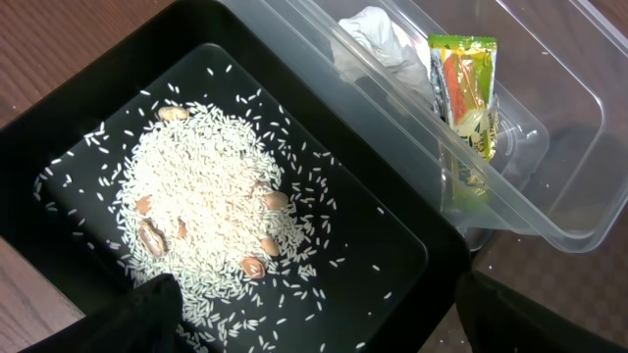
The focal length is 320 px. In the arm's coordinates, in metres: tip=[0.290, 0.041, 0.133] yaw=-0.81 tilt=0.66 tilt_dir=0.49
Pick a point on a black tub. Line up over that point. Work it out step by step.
Black tub: at (404, 239)
Where the gripper would land: (275, 256)
Error right in the picture ≈ 0.099 m
Error up in the picture ≈ 0.013 m
Picture right, in the arm's axes = (cos(yaw), sin(yaw)) = (cos(-0.81), sin(-0.81)) = (0.689, -0.724)
Picture up, in the arm's axes = (-sin(yaw), cos(yaw)) = (0.724, 0.689)
Move = error right · picture right + error up · picture up = 0.099 · (0.689, -0.724) + 0.013 · (0.724, 0.689) = (0.078, -0.063) m
Goal = tip + move = (0.290, 0.041) + (0.078, -0.063) = (0.368, -0.022) m
Length of the move = √(0.078² + (-0.063)²) = 0.100 m
Lined up before moving (within 0.02 m)? 0.100 ≥ 0.02, so no
